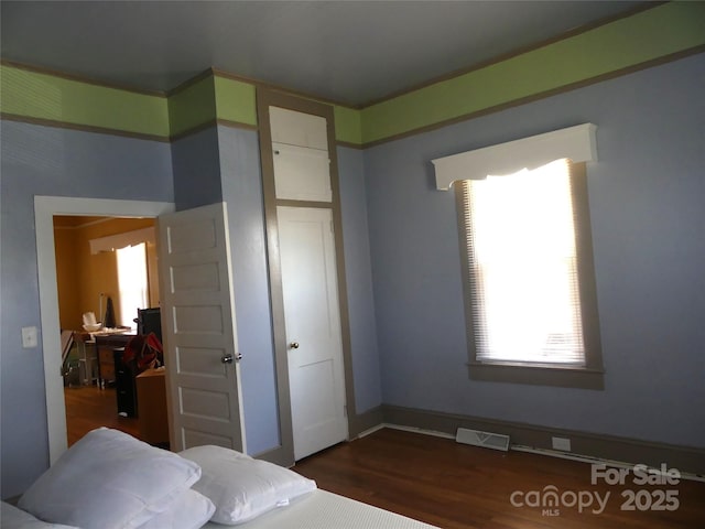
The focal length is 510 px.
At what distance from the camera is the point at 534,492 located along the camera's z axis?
310 centimetres

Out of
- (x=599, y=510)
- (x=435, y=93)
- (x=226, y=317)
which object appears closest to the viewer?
(x=599, y=510)

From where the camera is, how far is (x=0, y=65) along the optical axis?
313 centimetres

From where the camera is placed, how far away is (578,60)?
3.43 metres

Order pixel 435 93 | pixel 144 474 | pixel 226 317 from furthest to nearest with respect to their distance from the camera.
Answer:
pixel 435 93, pixel 226 317, pixel 144 474

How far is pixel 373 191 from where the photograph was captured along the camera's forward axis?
4.63 metres

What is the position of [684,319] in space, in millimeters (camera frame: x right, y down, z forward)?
(2014, 331, 3102)

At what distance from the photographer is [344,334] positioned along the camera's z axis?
4.36 m

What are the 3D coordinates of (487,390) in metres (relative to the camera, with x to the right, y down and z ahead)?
(1.05, 0.98, 3.97)

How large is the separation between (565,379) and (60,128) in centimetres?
382

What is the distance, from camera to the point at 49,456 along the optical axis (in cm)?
319

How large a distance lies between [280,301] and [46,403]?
164cm

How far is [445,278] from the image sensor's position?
4160 millimetres

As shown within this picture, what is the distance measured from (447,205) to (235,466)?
2.68m

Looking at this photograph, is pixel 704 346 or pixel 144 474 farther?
pixel 704 346

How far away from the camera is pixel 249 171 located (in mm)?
3785

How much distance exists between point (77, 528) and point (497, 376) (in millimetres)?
3037

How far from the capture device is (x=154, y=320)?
5.62 m

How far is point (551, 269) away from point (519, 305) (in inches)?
14.1

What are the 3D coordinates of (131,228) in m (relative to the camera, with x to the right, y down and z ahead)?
(-3.15, -0.51, 7.29)

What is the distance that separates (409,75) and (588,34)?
1.29 meters

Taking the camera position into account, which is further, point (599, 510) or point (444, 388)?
point (444, 388)
